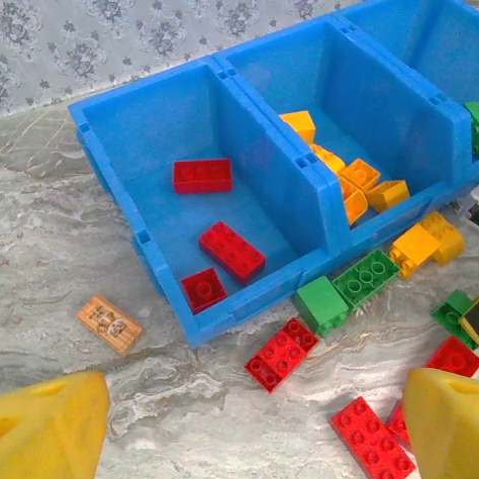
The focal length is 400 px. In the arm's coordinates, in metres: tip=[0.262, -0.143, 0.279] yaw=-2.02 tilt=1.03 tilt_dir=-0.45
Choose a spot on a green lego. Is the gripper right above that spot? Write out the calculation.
Green lego: at (318, 302)
Spot straight below the gripper: (251, 471)
Offset right in the picture ≈ 0.059 m
Offset up in the picture ≈ 0.131 m
Picture right, in the arm's axes = (cos(yaw), sin(yaw)) = (cos(-2.02), sin(-2.02)) = (-0.434, -0.901)
Picture up, in the arm's axes = (-sin(yaw), cos(yaw)) = (0.901, -0.434)
Move = offset right × picture right + offset up × picture up = 0.059 × (-0.434, -0.901) + 0.131 × (0.901, -0.434) = (0.092, -0.110) m
Target = tip + move = (0.262, -0.143) + (0.092, -0.110) = (0.354, -0.253) m
Distance to move = √(0.092² + (-0.110)²) = 0.143 m
Lined up (within 0.02 m)? 0.143 ≥ 0.02, so no
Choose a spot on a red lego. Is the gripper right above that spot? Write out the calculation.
Red lego: at (219, 242)
Spot straight below the gripper: (251, 471)
Offset right in the picture ≈ -0.032 m
Offset up in the picture ≈ 0.196 m
Picture right, in the arm's axes = (cos(yaw), sin(yaw)) = (cos(-2.02), sin(-2.02)) = (-0.434, -0.901)
Picture up, in the arm's axes = (-sin(yaw), cos(yaw)) = (0.901, -0.434)
Move = offset right × picture right + offset up × picture up = -0.032 × (-0.434, -0.901) + 0.196 × (0.901, -0.434) = (0.190, -0.056) m
Target = tip + move = (0.262, -0.143) + (0.190, -0.056) = (0.452, -0.199) m
Distance to move = √(0.190² + (-0.056)²) = 0.198 m
Lined up (within 0.02 m)? 0.198 ≥ 0.02, so no
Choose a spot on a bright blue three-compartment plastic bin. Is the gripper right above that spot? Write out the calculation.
Bright blue three-compartment plastic bin: at (383, 73)
Spot straight below the gripper: (251, 471)
Offset right in the picture ≈ 0.134 m
Offset up in the picture ≈ 0.349 m
Picture right, in the arm's axes = (cos(yaw), sin(yaw)) = (cos(-2.02), sin(-2.02)) = (-0.434, -0.901)
Picture up, in the arm's axes = (-sin(yaw), cos(yaw)) = (0.901, -0.434)
Move = offset right × picture right + offset up × picture up = 0.134 × (-0.434, -0.901) + 0.349 × (0.901, -0.434) = (0.256, -0.272) m
Target = tip + move = (0.262, -0.143) + (0.256, -0.272) = (0.518, -0.415) m
Distance to move = √(0.256² + (-0.272)²) = 0.374 m
Lined up (within 0.02 m)? 0.374 ≥ 0.02, so no
